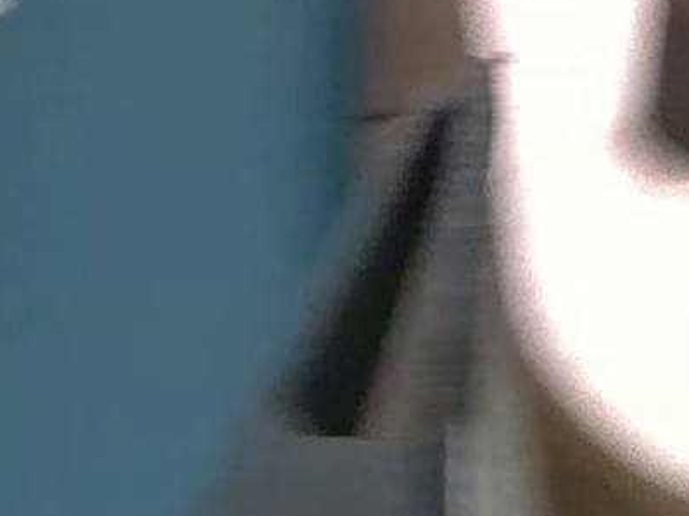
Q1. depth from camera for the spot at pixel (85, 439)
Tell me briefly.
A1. I'd say 78.8 cm.

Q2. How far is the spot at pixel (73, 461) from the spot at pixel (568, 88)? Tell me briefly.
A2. I get 39.3 cm.

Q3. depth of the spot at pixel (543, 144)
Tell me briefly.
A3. Looks like 63.5 cm.

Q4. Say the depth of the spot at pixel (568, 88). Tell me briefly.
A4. I'd estimate 66.8 cm.

